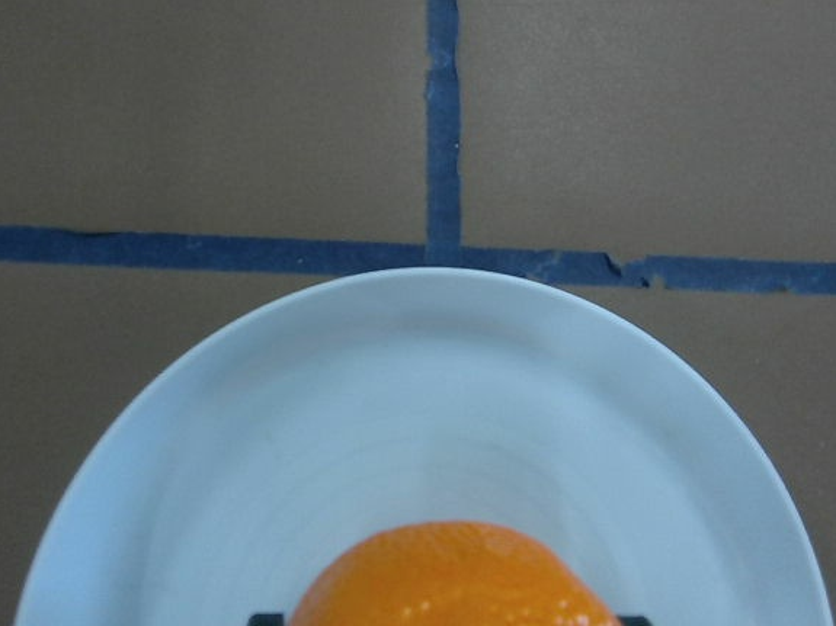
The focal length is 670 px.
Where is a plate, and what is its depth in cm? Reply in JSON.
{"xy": [374, 401], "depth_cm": 17.2}
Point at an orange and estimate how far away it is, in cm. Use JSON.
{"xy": [432, 574], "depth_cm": 13.4}
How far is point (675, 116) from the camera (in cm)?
19.9
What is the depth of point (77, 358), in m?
0.174
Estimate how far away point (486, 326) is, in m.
0.173
